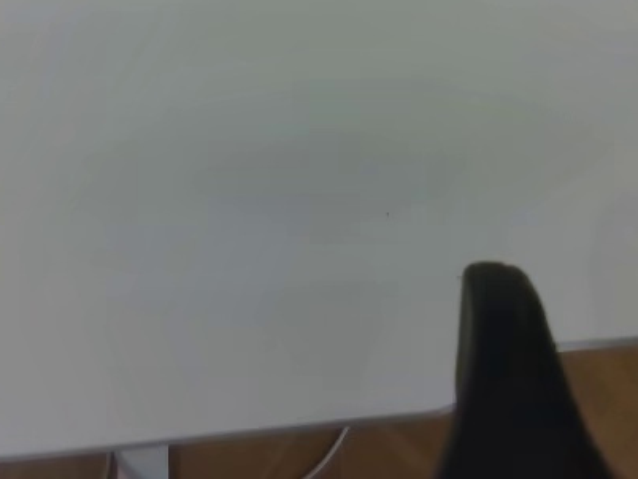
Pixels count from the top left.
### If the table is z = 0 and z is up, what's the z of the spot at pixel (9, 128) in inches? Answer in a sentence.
It's 0.0 in up.

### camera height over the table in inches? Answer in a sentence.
It's 17.2 in up.

